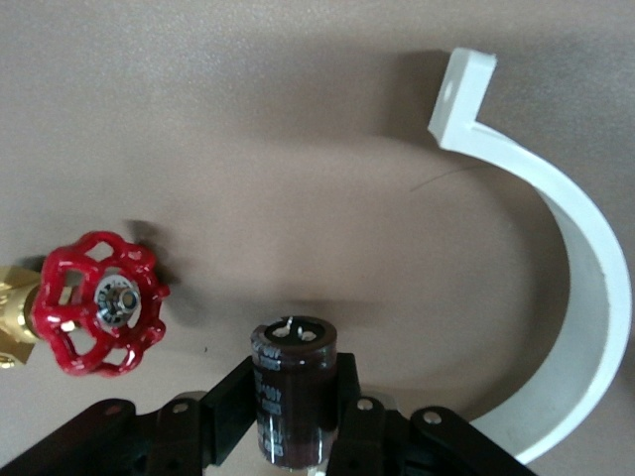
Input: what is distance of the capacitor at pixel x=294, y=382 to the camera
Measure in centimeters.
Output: It's roughly 12.3 cm from the lens.
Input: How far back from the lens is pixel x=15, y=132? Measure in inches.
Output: Approximately 5.5 in.
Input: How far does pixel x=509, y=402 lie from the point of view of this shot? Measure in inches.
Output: 6.8 in or so.
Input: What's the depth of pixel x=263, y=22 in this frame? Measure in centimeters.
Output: 11.9 cm or so.
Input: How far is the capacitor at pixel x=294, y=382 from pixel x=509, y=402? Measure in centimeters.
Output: I'd say 10.9 cm.
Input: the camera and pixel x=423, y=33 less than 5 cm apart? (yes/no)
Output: No
